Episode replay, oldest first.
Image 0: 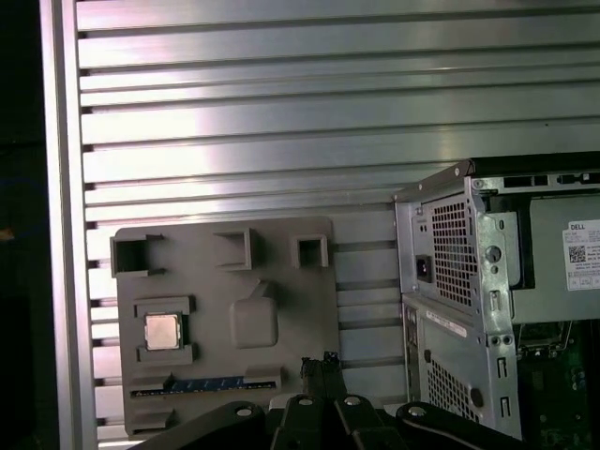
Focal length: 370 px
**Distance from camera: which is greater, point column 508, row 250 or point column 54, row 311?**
Point column 54, row 311 sits farther back.

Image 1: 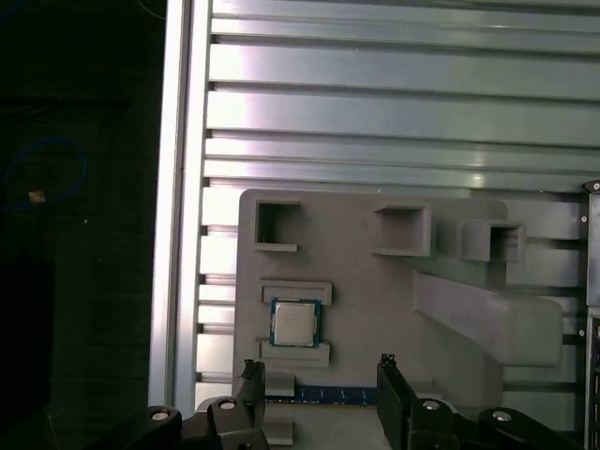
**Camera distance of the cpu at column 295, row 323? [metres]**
It's roughly 0.28 meters from the lens.

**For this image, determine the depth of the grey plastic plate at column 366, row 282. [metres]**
0.30 meters from the camera.

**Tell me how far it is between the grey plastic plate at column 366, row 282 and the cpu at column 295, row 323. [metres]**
Estimated: 0.06 meters.

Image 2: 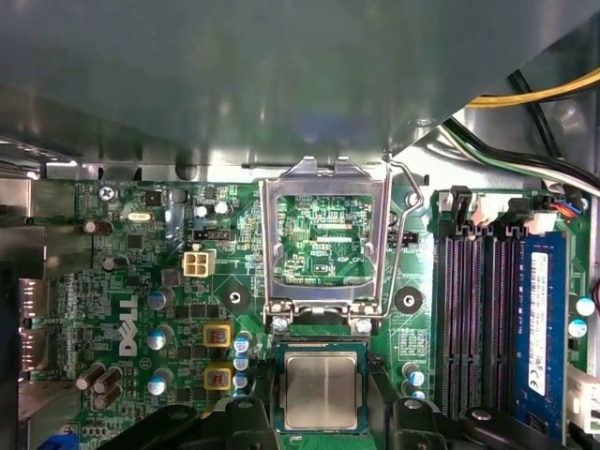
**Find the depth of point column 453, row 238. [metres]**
I'd estimate 0.16 meters.

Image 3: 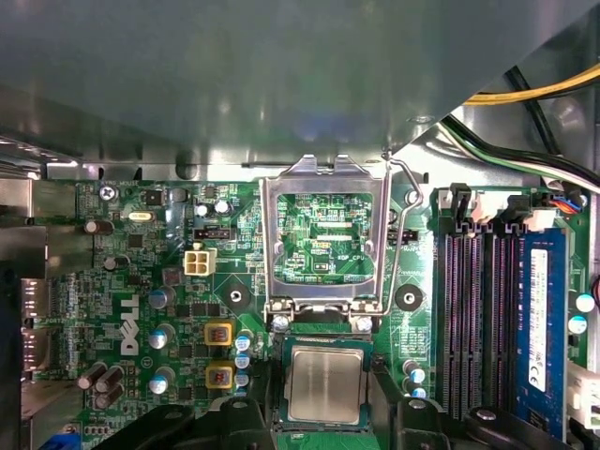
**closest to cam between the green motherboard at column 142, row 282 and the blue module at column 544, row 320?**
The blue module sits closer.

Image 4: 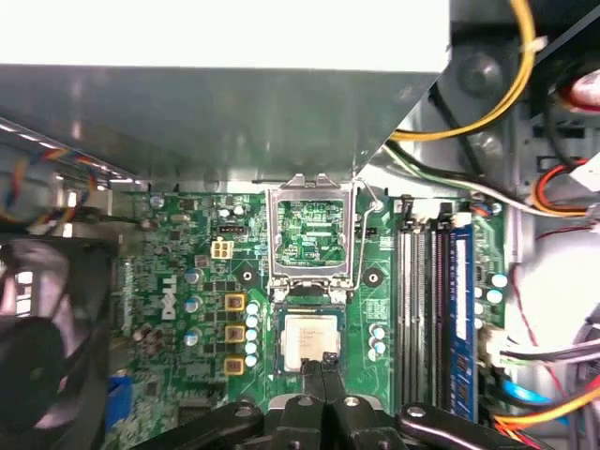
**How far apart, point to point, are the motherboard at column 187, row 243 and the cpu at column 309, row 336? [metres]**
Somewhere around 0.09 meters.

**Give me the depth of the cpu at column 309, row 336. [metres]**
The camera is 0.21 meters from the cpu at column 309, row 336.

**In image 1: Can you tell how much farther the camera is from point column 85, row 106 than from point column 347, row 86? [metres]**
0.85 meters farther.

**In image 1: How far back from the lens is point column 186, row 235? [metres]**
0.30 meters or so.

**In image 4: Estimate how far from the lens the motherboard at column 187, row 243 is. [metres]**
Depth: 0.22 meters.

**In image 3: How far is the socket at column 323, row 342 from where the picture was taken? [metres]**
Looks like 0.15 meters.

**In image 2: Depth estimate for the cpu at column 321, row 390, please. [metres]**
Close to 0.15 meters.

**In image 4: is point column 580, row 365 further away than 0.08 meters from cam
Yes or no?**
yes

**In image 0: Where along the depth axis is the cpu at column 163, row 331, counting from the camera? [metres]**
Maybe 0.36 meters.

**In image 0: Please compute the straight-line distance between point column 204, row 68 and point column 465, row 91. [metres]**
Close to 0.28 meters.

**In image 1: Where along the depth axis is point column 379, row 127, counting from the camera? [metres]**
Somewhere near 0.31 meters.

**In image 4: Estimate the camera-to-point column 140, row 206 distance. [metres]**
About 0.22 meters.

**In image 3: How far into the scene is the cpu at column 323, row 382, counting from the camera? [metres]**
Maybe 0.15 meters.

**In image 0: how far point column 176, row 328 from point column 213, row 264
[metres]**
Around 0.07 meters, point to point.

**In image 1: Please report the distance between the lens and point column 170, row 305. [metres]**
Close to 0.30 meters.

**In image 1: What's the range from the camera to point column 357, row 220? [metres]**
Point column 357, row 220 sits about 0.30 meters away.

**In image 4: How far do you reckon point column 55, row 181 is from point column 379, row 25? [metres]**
0.17 meters or so.

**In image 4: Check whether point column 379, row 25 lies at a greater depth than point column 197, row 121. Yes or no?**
no

